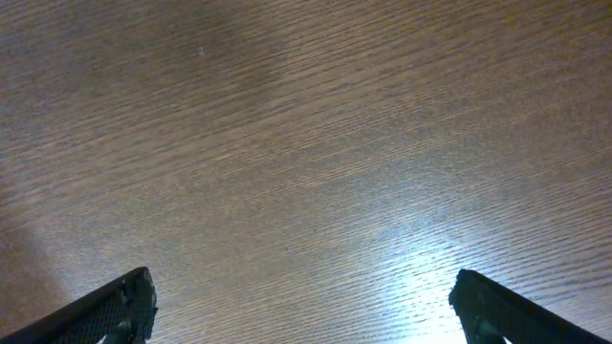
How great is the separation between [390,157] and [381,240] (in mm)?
54

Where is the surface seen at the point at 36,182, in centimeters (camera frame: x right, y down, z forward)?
(-15.9, 0.7, 18.4)

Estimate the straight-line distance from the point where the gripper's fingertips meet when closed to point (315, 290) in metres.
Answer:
0.117

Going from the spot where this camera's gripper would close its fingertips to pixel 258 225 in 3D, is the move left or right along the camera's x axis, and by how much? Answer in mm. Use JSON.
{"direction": "left", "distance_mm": 27}

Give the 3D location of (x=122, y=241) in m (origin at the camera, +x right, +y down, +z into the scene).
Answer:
(-0.113, 0.044, 0.193)

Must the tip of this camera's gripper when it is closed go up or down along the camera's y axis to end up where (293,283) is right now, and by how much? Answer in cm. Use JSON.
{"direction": "down", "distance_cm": 3.8}

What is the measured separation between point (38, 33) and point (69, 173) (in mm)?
78

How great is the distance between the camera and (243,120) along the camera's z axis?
0.180 metres

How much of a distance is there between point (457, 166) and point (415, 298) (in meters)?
0.092

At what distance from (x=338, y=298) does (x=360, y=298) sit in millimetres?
15

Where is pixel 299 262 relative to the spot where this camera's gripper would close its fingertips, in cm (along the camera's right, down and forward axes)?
(-0.2, 2.4, 10.4)

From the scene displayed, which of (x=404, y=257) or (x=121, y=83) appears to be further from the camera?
(x=404, y=257)

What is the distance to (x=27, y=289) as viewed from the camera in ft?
0.648

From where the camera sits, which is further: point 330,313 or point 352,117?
point 330,313

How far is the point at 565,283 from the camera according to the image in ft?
0.679

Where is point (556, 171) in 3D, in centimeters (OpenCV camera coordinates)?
(15.7, 0.0, 19.1)

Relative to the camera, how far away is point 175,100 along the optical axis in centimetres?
17.6

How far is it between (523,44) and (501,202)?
3.69 inches

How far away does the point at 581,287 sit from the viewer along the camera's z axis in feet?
0.682

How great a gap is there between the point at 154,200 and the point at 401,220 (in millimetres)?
153

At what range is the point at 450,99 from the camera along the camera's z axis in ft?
0.591

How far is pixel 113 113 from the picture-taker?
0.579 ft

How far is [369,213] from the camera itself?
193mm

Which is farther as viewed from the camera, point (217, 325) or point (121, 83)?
point (217, 325)

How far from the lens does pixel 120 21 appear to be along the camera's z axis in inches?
6.57
